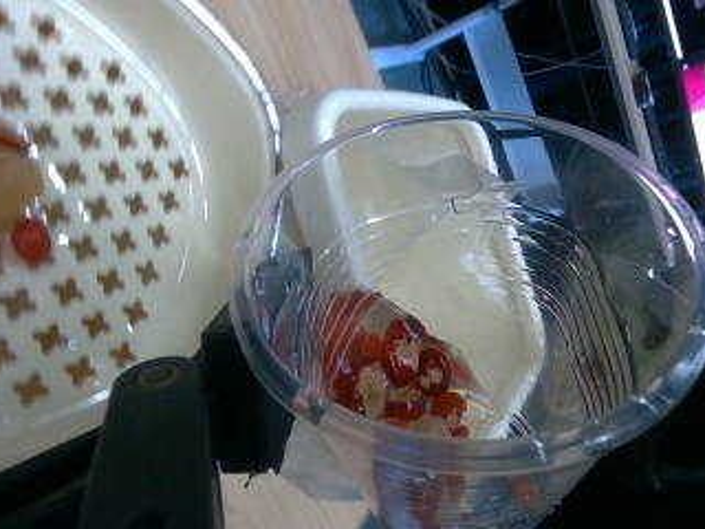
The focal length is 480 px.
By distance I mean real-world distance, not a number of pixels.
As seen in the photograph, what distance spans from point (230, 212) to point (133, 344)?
0.169 ft

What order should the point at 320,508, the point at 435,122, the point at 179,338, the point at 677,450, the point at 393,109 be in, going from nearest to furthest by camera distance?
1. the point at 677,450
2. the point at 435,122
3. the point at 179,338
4. the point at 393,109
5. the point at 320,508

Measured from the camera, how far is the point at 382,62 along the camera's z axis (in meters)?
1.662

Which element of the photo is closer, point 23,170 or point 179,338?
point 23,170

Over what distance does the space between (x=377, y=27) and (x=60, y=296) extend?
183.8 centimetres

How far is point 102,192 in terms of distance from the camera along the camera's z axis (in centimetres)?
14.5

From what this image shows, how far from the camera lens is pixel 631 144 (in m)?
1.223

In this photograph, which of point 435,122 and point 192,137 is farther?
point 192,137

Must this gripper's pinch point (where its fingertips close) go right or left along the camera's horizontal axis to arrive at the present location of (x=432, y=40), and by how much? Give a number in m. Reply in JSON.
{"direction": "right", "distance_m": 0.276}

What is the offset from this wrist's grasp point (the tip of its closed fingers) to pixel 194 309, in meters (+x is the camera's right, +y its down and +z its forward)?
(-0.068, 0.008, 0.044)

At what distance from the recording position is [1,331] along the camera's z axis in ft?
0.399

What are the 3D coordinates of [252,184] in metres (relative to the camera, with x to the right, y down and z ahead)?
(-0.033, -0.027, 0.166)

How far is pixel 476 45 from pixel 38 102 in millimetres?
1834

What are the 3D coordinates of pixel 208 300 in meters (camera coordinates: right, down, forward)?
(-0.045, 0.012, 0.156)

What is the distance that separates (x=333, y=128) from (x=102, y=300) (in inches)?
3.48

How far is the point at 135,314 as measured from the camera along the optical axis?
0.146m

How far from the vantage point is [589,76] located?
5.321 feet

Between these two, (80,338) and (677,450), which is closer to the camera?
(677,450)

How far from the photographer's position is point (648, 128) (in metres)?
1.322

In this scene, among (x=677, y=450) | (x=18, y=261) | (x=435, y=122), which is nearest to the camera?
(x=677, y=450)

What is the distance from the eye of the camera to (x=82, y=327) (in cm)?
13.5

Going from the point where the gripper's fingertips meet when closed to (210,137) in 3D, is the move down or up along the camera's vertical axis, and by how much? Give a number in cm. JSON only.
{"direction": "up", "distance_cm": 5.0}

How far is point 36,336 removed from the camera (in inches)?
4.99

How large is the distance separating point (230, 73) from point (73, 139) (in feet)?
0.171

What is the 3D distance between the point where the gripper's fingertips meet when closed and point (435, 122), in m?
0.038

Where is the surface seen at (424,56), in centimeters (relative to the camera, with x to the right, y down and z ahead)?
(28.5, -82.3, 186.8)

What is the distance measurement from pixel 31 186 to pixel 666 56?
5.850ft
